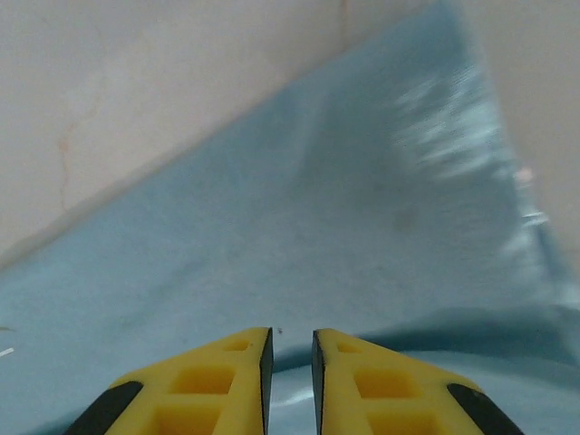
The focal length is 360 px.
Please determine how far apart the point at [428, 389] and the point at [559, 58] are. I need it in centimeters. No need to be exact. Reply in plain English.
The distance of the point at [428, 389] from the point at [559, 58] is about 9 centimeters.

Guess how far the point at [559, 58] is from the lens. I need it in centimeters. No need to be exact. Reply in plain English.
The depth of the point at [559, 58] is 10 centimeters.

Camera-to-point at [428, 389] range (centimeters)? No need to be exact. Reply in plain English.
The camera depth at the point at [428, 389] is 6 centimeters.

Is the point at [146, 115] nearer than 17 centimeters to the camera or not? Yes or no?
Yes.

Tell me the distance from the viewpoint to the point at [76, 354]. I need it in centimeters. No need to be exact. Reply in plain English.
Relative to the camera, the point at [76, 354] sits at a depth of 19 centimeters.

